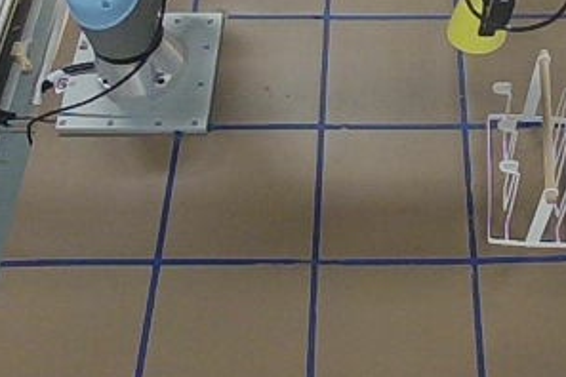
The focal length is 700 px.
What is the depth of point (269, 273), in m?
1.055
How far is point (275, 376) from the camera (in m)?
0.979
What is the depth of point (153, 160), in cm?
115.4
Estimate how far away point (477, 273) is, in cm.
105.3
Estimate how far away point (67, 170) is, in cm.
114.3
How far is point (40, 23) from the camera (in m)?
2.313
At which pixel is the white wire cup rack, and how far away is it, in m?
(528, 151), 1.146 m
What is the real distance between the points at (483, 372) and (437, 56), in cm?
55.5
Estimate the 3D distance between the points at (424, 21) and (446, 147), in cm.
27.2
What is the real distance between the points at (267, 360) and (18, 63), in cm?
171.5
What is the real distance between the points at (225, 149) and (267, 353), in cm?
34.9
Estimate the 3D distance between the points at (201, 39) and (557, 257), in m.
0.724
